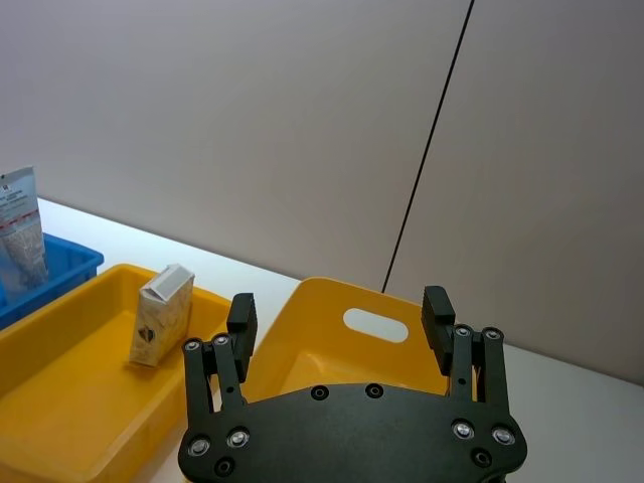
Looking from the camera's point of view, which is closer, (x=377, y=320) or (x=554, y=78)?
(x=554, y=78)

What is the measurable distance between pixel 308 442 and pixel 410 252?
543mm

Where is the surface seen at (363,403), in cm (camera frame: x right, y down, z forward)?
(1.2, 4.8, 11.6)

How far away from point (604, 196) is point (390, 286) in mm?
327

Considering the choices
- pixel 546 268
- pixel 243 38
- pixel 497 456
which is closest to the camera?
pixel 497 456

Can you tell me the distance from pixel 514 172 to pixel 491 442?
1.664 ft

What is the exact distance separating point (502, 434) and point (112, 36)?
2.293ft

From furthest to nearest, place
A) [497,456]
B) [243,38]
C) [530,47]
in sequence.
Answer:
[243,38]
[530,47]
[497,456]

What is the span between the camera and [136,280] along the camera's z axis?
49.8cm

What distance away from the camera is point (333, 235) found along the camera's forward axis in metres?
0.65

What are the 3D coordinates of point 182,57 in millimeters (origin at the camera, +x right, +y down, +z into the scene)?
(-206, -268, 574)

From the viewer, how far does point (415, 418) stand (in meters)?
0.11

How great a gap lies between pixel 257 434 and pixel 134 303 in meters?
0.47

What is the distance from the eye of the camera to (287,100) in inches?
22.28

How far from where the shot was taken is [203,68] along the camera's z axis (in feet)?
1.88

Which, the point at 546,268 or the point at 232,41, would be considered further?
the point at 546,268

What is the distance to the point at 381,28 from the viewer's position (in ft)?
1.62

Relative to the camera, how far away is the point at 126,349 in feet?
1.53

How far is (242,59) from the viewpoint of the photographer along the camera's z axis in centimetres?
55.5

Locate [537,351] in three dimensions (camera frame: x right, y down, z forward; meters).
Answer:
(0.357, 0.185, 0.653)

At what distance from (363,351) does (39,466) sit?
34.3 cm

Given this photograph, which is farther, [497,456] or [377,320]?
[377,320]

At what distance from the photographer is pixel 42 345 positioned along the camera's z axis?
1.340 feet
